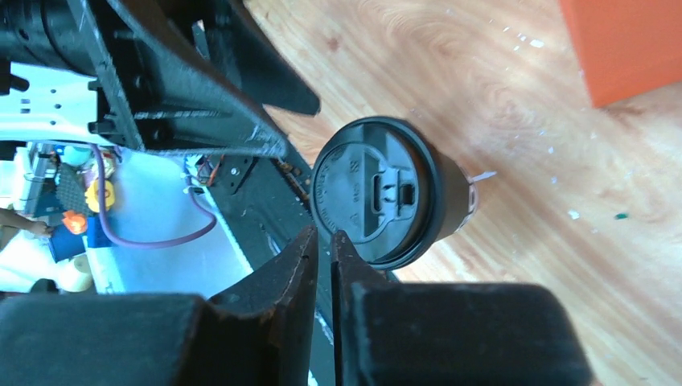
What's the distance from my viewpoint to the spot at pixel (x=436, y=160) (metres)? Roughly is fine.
Maybe 0.18 metres.

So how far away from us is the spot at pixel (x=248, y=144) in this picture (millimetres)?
Maybe 190 millimetres.

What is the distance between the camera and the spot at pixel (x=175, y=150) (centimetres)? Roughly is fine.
It's roughly 19 centimetres from the lens.

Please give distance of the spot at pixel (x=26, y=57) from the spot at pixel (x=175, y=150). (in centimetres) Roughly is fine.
~11 centimetres

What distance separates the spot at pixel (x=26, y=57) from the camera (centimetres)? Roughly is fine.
Roughly 20 centimetres.

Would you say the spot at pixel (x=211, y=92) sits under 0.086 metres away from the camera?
No

